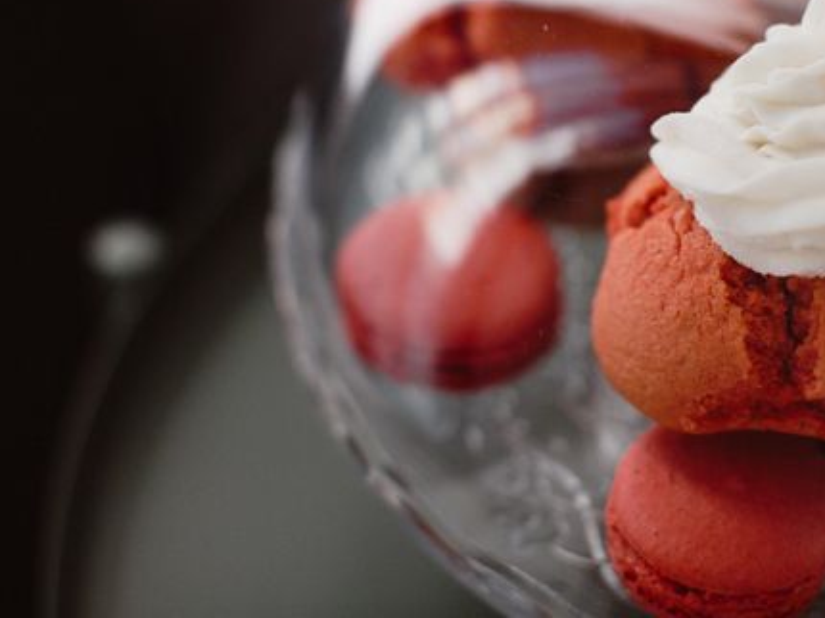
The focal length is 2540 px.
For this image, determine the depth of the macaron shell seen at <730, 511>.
Close to 0.403 m.

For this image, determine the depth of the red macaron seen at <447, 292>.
Close to 0.454 m.

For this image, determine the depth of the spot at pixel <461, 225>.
Close to 0.460 m.

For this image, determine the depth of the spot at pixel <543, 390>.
Close to 0.462 m.

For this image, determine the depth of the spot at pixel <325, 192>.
Close to 0.490 m.

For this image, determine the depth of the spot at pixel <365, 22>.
Close to 0.490 m.

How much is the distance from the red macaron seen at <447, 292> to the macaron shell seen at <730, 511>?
Best guess: 0.078 m.

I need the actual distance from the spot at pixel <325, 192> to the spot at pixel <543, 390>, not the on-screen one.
Around 0.062 m, point to point.

